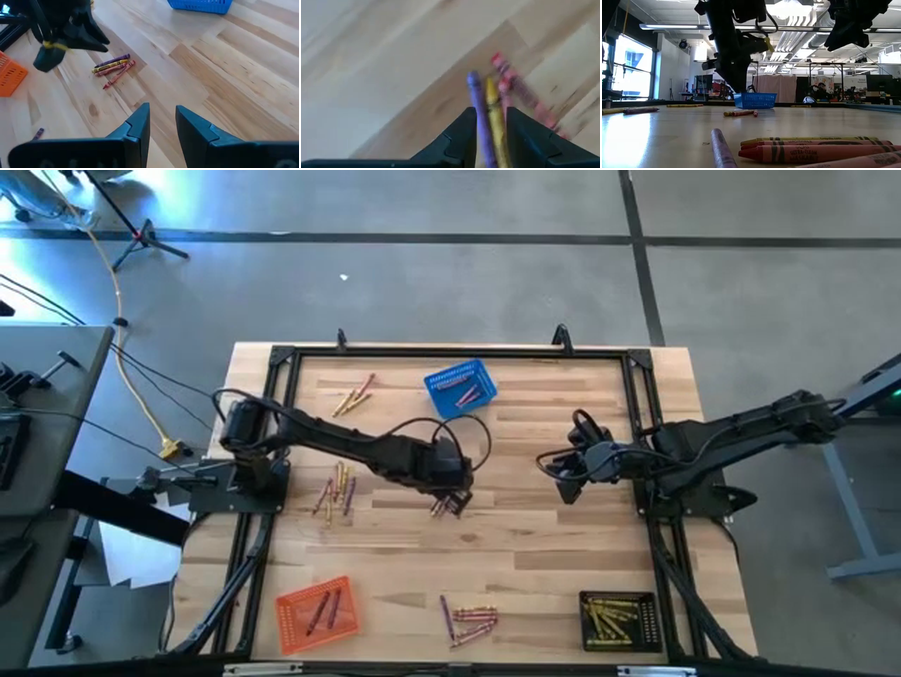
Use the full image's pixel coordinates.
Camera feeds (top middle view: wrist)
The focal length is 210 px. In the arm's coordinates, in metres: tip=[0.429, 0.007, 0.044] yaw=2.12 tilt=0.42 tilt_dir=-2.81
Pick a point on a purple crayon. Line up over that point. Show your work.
Purple crayon: pixel (482, 124)
Spot straight below the gripper: (481, 110)
Gap right in the image ≈ 0.000 m
Gap up in the image ≈ -0.011 m
Image right, in the arm's axes = (cos(yaw), sin(yaw)) = (cos(2.12), sin(2.12)) = (-0.522, 0.853)
Image up, in the arm's axes = (-sin(yaw), cos(yaw)) = (-0.853, -0.522)
Move = gap right * image right + gap up * image up = 0.000 * (-0.522, 0.853) + (-0.011) * (-0.853, -0.522) = (0.009, 0.006) m
New position = tip + move = (0.429, 0.007) + (0.009, 0.006) = (0.438, 0.013) m
Distance to move = sqrt(0.009^2 + 0.006^2) = 0.011 m
Lined up before the move (within 0.02 m)? 0.011 < 0.02, so yes
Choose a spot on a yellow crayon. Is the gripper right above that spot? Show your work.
Yellow crayon: pixel (495, 131)
Spot straight below the gripper: (481, 110)
Gap right in the image ≈ 0.010 m
Gap up in the image ≈ -0.016 m
Image right, in the arm's axes = (cos(yaw), sin(yaw)) = (cos(2.12), sin(2.12)) = (-0.522, 0.853)
Image up, in the arm's axes = (-sin(yaw), cos(yaw)) = (-0.853, -0.522)
Move = gap right * image right + gap up * image up = 0.010 * (-0.522, 0.853) + (-0.016) * (-0.853, -0.522) = (0.008, 0.017) m
New position = tip + move = (0.429, 0.007) + (0.008, 0.017) = (0.437, 0.024) m
Distance to move = sqrt(0.008^2 + 0.017^2) = 0.019 m
Lined up (within 0.02 m)? 0.019 < 0.02, so yes
